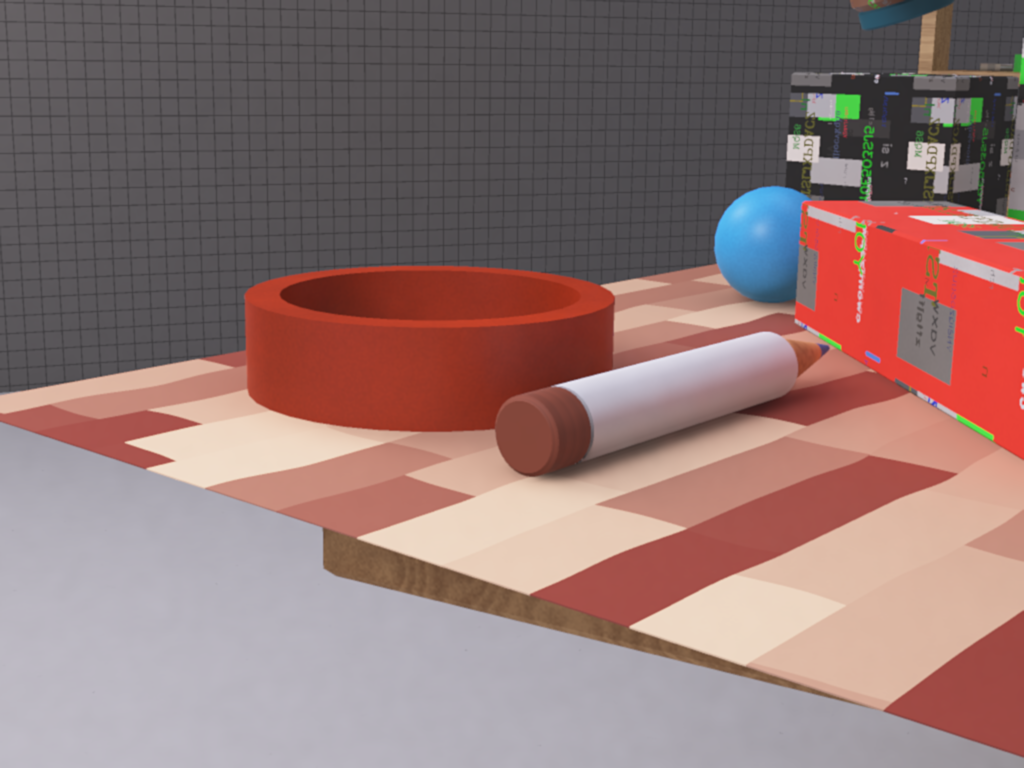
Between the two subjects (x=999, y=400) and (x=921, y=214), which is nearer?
(x=999, y=400)

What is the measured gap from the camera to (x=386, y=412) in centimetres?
32.8

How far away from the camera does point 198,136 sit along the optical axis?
2.995m

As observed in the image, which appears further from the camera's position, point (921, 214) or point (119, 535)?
point (119, 535)

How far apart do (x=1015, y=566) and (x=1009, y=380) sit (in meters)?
0.079

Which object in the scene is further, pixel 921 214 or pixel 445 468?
pixel 921 214

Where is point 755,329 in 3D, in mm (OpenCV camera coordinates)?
(76, -17, 455)

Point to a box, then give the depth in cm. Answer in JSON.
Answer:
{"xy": [902, 137], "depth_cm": 58.4}

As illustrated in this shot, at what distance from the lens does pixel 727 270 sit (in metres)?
0.493

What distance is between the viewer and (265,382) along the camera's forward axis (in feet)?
1.135

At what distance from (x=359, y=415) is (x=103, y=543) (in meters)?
1.848

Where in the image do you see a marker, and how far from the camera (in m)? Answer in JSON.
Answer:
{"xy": [646, 400], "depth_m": 0.311}

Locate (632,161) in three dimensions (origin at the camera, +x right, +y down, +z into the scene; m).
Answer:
(0.281, -0.519, 3.390)

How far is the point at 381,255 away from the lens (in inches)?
126.11

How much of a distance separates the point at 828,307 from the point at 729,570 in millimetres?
204

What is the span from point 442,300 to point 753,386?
103mm

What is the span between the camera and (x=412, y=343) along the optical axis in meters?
0.323

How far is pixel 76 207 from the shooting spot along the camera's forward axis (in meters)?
2.933

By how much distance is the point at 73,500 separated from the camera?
2272 millimetres
